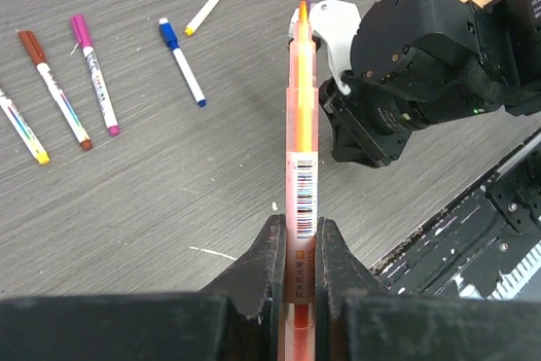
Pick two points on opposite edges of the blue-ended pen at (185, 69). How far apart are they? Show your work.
Actual size ≈ 11.1 cm
Edges: (160, 19), (204, 106)
Size in pixels = √((204 − 160)² + (106 − 19)²) = 97 px
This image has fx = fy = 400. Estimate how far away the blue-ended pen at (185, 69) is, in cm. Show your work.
Depth = focal length × actual size ÷ size in pixels = 400 × 11.1 ÷ 97 = 45.8 cm
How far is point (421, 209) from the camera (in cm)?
48.9
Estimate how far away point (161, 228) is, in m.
0.394
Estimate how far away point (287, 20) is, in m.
0.511
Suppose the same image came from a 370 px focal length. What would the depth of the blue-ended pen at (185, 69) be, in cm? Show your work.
Depth = focal length × actual size ÷ size in pixels = 370 × 11.1 ÷ 97 = 42.3 cm
